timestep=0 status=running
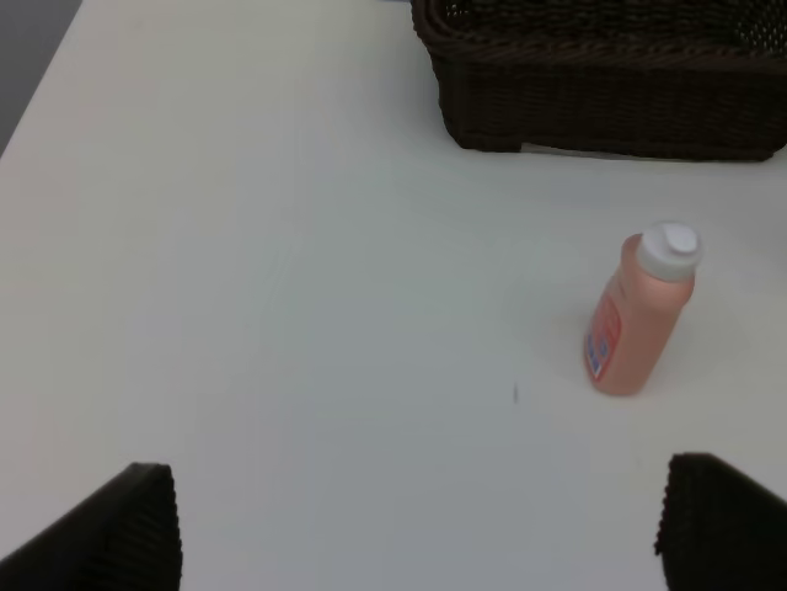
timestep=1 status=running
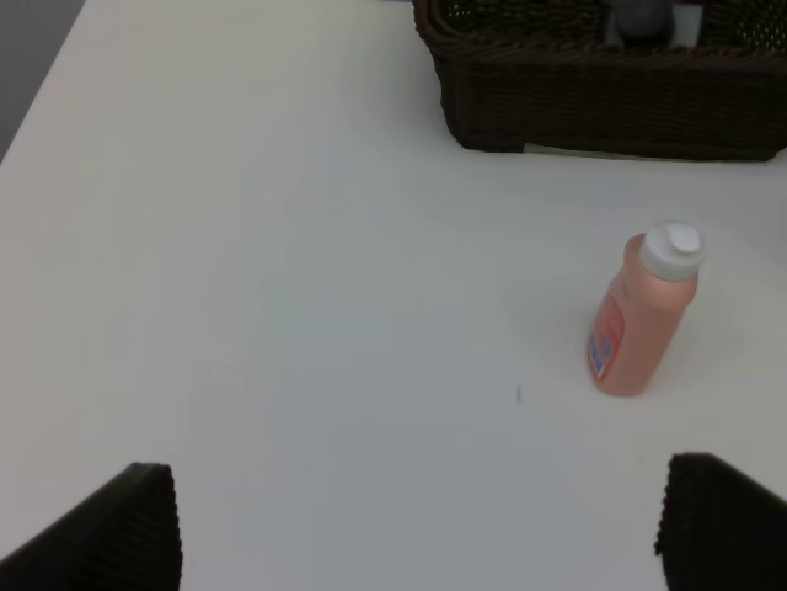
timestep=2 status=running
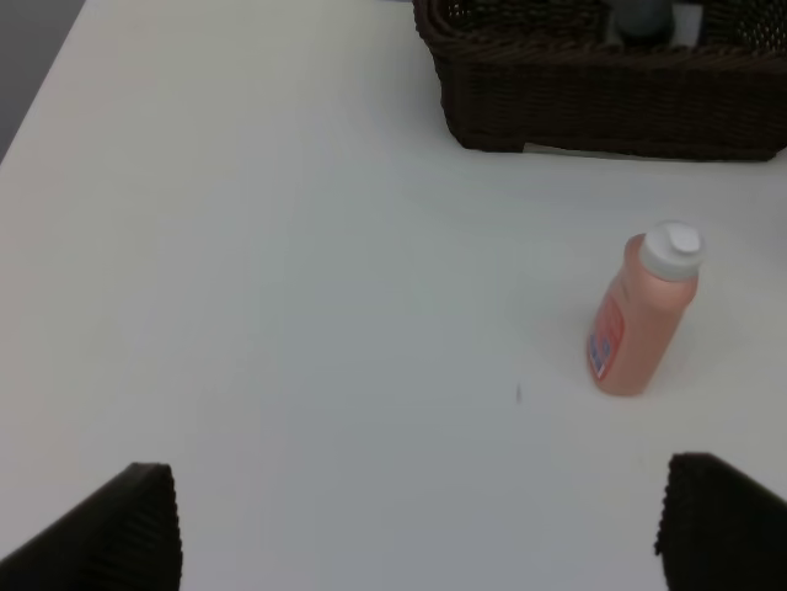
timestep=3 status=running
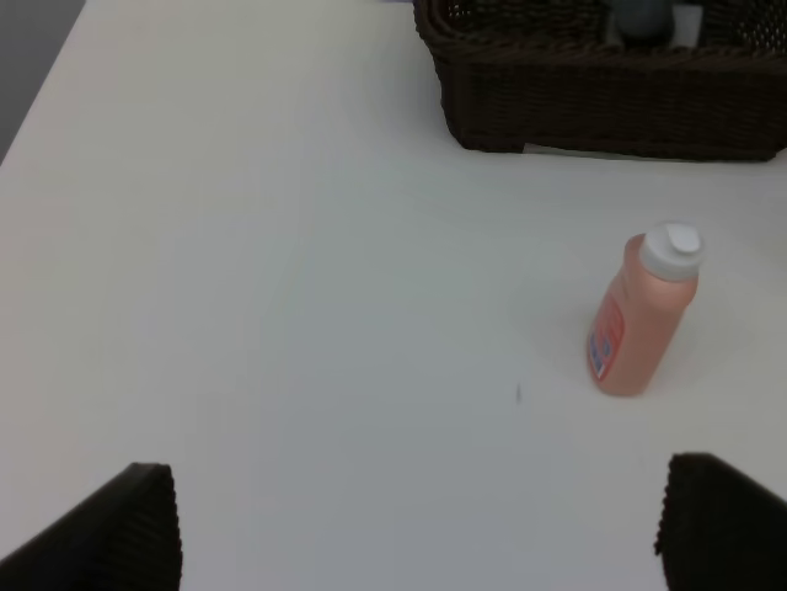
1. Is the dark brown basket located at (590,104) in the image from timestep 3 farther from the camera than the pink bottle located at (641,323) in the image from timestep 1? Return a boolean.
true
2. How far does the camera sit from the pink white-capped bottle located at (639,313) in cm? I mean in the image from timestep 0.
~35.0 centimetres
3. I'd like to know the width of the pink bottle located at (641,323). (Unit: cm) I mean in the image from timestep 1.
~3.8 centimetres
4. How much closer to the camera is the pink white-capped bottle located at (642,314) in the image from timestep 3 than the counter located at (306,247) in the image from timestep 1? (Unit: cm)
12.6 centimetres
